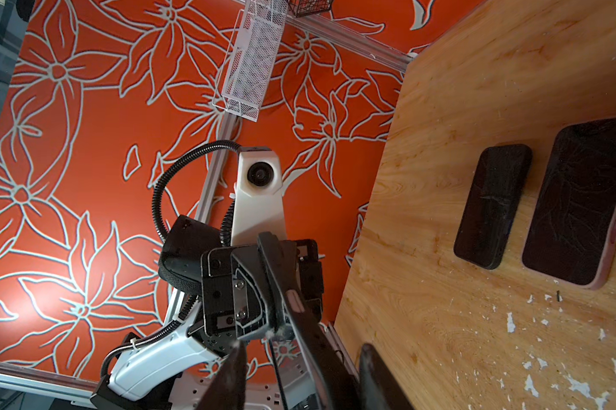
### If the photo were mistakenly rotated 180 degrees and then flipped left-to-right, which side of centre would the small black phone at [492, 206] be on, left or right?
Right

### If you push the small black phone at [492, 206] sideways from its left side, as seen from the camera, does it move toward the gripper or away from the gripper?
Away from the gripper

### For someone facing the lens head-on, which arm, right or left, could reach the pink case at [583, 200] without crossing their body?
Left

